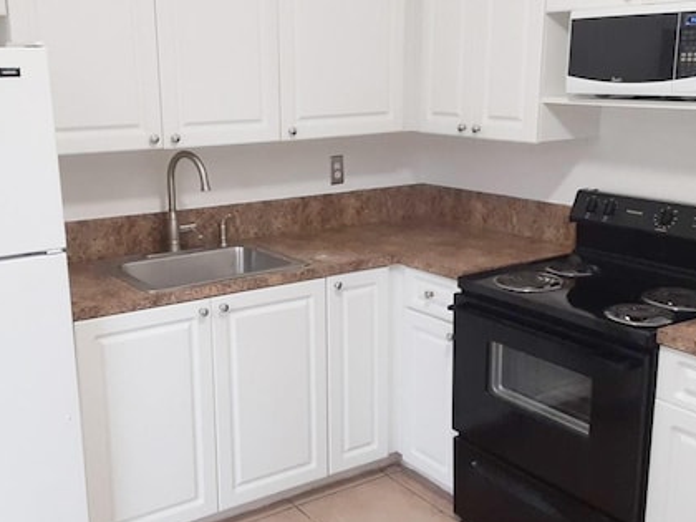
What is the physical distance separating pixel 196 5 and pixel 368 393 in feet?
4.81

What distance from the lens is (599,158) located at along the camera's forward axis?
2906mm

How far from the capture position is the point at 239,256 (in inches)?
119

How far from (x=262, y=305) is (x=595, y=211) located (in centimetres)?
119

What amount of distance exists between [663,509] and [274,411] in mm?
1211

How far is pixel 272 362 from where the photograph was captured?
105 inches

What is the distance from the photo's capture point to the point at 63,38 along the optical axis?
2.35 metres

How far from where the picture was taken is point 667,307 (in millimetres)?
2259

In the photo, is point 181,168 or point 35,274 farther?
point 181,168

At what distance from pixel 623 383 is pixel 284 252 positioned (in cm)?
127

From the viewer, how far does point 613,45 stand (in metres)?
2.37

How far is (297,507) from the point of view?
284 centimetres

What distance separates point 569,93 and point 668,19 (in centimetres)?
41

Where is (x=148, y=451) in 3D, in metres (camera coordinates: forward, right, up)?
(2.46, -0.62, -0.59)

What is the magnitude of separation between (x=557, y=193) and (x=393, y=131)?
66 centimetres

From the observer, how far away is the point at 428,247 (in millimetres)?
2972

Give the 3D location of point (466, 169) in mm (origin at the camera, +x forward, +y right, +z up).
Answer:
(3421, 495, 384)

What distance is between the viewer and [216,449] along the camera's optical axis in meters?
2.60

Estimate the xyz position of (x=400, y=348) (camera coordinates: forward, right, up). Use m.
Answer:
(2.93, 0.19, -0.32)

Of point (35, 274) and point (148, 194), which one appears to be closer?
point (35, 274)
